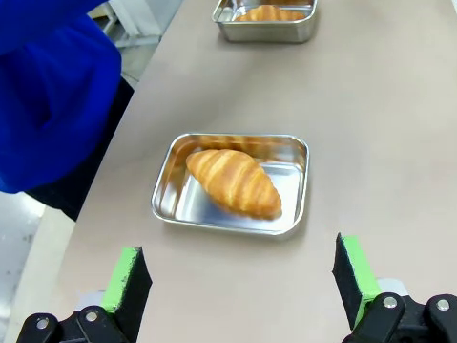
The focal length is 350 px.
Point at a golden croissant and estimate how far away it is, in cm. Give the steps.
Location: (229, 174)
Endpoints: (209, 150), (266, 218)
Span in pixels = √((266 − 209)² + (218 − 150)²) = 89 px
Physical span ≈ 11.5 cm
Distance = focal length × physical span / span in pixels = 350 × 11.5 / 89 = 45.2 cm
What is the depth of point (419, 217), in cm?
37.4
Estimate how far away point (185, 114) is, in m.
0.556
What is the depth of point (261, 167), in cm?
43.1
